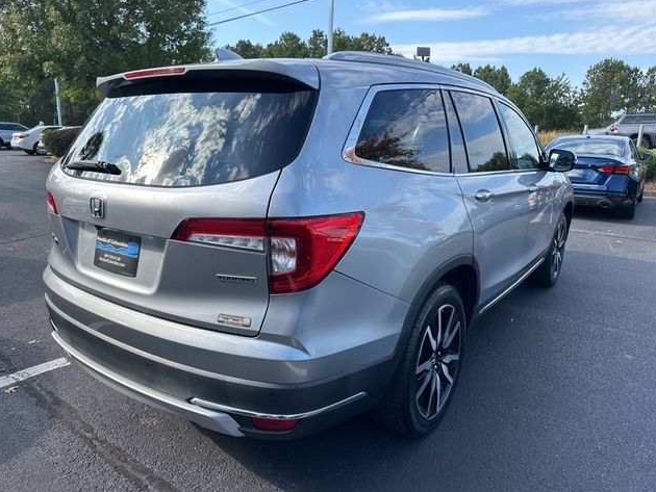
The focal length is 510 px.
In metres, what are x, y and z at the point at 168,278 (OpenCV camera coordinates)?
(-0.67, 0.14, 2.13)

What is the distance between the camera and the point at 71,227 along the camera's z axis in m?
2.59

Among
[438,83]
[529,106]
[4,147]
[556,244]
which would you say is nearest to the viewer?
[438,83]

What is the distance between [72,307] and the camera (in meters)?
2.52

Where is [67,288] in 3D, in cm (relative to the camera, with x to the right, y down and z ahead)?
(-134, 22, 261)

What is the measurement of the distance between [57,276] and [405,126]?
6.57 ft

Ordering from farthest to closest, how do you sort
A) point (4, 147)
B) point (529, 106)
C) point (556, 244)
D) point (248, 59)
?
point (529, 106) → point (4, 147) → point (556, 244) → point (248, 59)

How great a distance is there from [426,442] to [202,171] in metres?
1.86

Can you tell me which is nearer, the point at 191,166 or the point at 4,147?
the point at 191,166

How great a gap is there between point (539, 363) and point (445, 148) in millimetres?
1866

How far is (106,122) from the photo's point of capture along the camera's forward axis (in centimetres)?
269

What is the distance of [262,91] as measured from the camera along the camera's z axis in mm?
2178

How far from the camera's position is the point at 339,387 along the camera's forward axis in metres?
2.07

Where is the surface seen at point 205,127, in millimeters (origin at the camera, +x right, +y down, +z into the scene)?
(-527, -512, 2196)

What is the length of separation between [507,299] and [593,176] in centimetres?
536

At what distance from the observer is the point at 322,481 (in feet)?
8.06

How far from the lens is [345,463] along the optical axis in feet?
8.48

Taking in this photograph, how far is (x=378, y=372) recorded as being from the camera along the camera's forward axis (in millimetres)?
2240

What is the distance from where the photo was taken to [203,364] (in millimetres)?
2019

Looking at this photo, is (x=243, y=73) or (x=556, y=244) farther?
(x=556, y=244)

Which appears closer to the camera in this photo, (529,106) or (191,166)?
(191,166)

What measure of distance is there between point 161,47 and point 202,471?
16.8m

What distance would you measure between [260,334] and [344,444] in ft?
3.72
